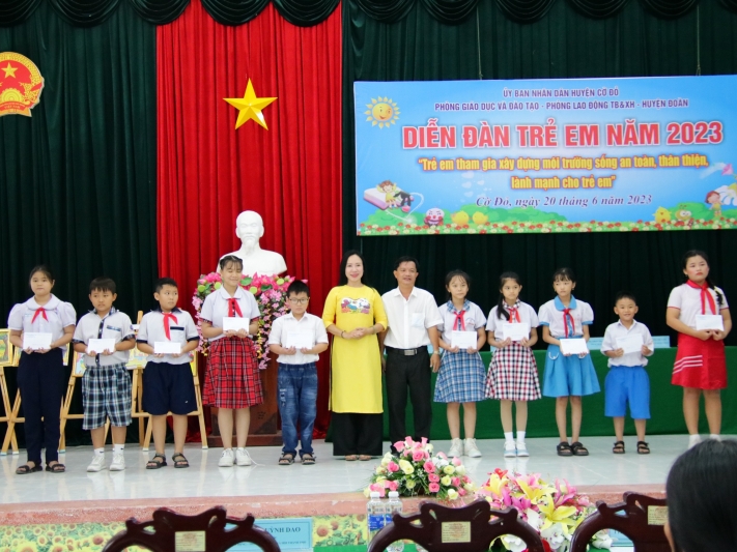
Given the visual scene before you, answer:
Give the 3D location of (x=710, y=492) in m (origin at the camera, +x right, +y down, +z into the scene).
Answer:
(0.42, 0.27, 1.05)

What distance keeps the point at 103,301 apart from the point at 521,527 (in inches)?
163

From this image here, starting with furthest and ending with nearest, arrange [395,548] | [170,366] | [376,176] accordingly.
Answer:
[376,176], [170,366], [395,548]

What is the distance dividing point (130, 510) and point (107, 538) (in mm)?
148

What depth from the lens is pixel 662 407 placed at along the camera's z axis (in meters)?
6.53

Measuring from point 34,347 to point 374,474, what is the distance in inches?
107

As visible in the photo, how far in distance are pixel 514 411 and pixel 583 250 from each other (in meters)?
1.57

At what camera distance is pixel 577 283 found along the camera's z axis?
7083mm

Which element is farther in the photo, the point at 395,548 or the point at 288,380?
the point at 288,380

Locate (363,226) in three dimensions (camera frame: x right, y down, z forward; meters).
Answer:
(-0.04, -0.40, 6.80)

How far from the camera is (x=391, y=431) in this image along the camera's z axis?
566 centimetres

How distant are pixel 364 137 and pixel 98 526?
411cm

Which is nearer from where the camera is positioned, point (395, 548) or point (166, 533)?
point (166, 533)

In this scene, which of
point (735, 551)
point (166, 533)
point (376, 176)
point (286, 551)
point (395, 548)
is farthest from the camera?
point (376, 176)

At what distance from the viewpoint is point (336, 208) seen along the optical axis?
6.90 meters

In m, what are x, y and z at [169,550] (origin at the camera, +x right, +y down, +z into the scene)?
(-0.43, 0.60, 1.83)

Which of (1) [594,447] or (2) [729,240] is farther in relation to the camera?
(2) [729,240]

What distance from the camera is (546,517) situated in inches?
104

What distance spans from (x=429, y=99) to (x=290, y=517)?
13.9 feet

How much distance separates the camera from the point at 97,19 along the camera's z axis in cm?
685

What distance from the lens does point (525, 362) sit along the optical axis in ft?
18.7

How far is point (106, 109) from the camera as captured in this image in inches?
273

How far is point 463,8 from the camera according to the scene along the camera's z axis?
22.8ft
